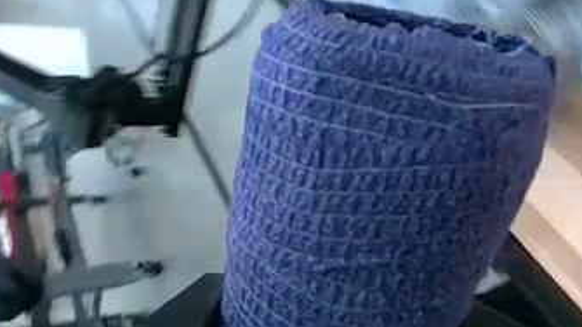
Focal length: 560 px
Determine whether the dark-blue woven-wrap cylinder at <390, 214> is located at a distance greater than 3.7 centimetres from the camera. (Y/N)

Y.

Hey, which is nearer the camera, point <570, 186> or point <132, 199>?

Point <570, 186>.

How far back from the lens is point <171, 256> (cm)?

291 centimetres.

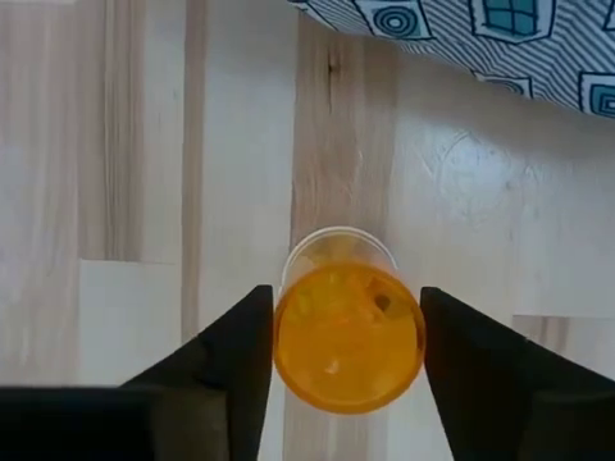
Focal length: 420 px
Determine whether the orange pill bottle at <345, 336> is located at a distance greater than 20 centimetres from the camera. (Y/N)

N.

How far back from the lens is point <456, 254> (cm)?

16 centimetres.

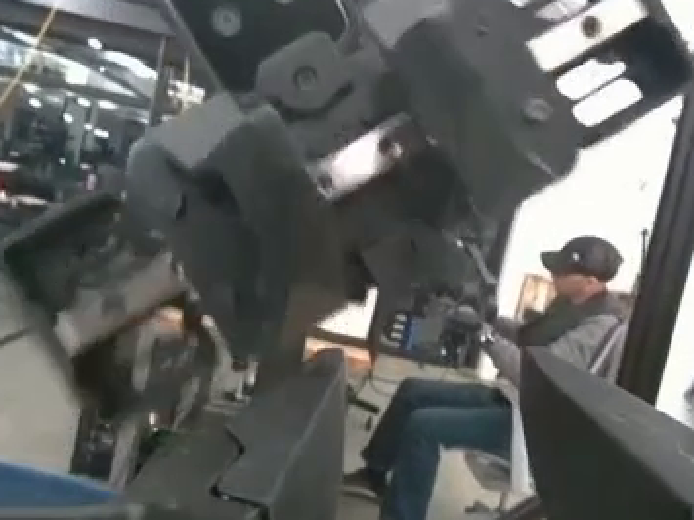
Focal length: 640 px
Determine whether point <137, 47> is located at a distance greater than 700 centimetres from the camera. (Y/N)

N.

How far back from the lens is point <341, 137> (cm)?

17 centimetres.

